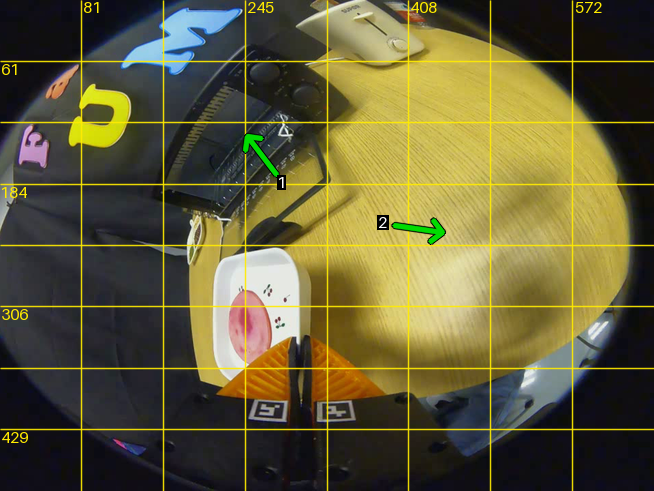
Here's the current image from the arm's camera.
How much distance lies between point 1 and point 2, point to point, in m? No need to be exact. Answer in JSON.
{"result_m": 0.44}

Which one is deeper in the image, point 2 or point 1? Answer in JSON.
{"result": "point 1"}

